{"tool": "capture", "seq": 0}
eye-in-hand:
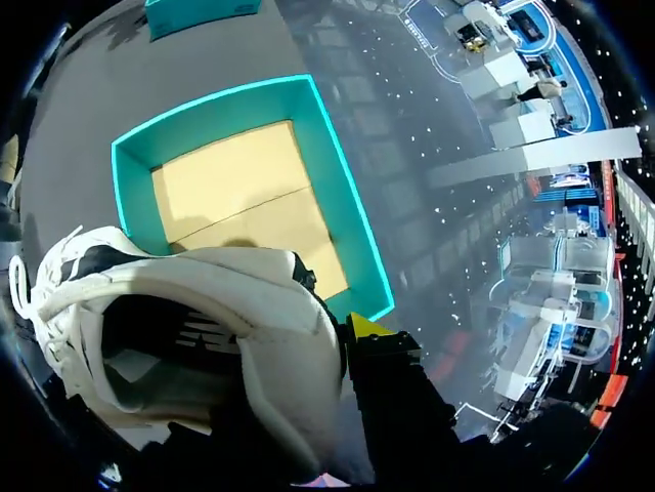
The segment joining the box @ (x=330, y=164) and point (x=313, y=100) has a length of 9.8 cm.
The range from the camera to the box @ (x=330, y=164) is 29.9 cm.
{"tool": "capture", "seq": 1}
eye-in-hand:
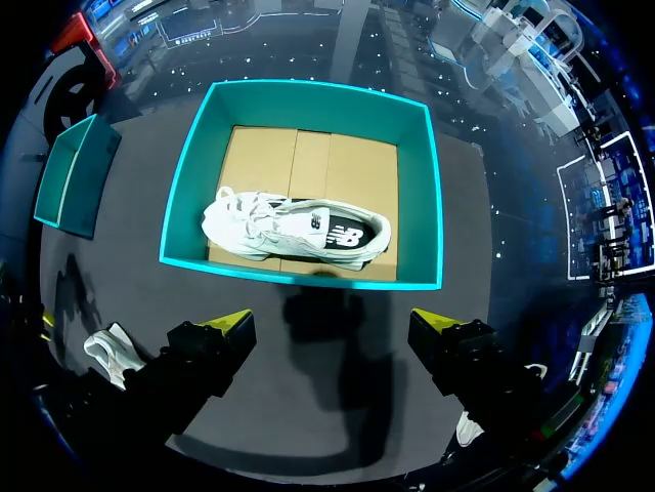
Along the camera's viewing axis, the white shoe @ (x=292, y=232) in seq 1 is 27.9 cm out.
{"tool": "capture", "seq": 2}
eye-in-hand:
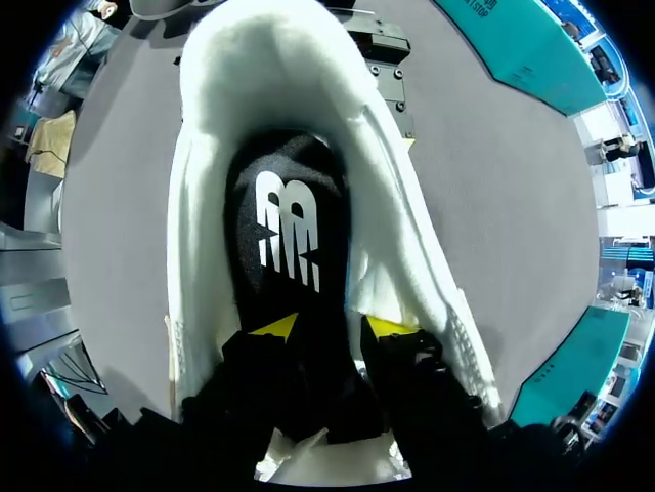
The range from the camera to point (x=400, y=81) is 9.3 cm.
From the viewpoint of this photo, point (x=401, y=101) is 9.5 cm away.
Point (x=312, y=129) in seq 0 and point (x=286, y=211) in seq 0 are 14.9 cm apart.
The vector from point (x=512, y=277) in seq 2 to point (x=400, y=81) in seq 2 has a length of 19.6 cm.
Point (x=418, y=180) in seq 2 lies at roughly 14.8 cm from the camera.
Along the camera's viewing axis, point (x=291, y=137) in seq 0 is 37.4 cm out.
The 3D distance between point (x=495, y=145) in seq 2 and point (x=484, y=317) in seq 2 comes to 16.6 cm.
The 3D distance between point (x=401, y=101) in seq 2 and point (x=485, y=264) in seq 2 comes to 14.6 cm.
